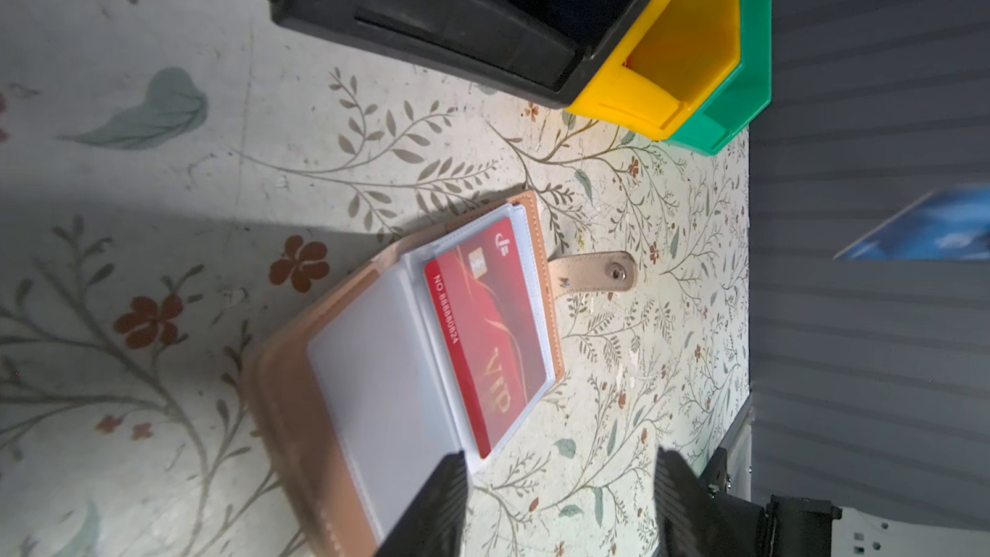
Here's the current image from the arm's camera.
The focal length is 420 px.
Question: Suppose I mirror this picture across its vertical axis. Would the peach-pink card holder at <300, 446> then appear on the right or left?
Answer: Right

Question: Which side should I shove the peach-pink card holder at <300, 446> from, left or right, so it slides out of the frame across the more distant side edge?
Answer: Left

